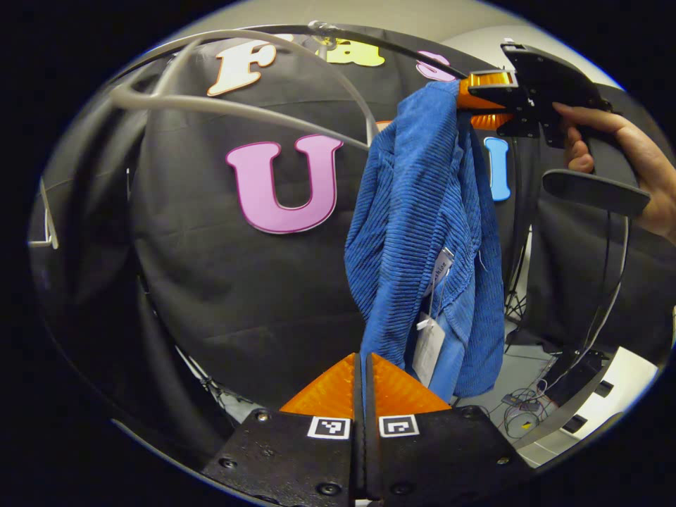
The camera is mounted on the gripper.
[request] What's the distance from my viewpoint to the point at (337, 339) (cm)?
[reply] Looks like 70.2 centimetres.
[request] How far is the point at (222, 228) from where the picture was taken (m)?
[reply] Roughly 0.530 metres.
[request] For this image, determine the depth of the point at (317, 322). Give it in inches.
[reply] It's 26.1 inches away.
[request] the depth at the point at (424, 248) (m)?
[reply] Estimated at 0.127 metres.
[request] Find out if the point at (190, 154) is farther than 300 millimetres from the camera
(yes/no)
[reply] yes
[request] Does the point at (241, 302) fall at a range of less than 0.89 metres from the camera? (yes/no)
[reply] yes
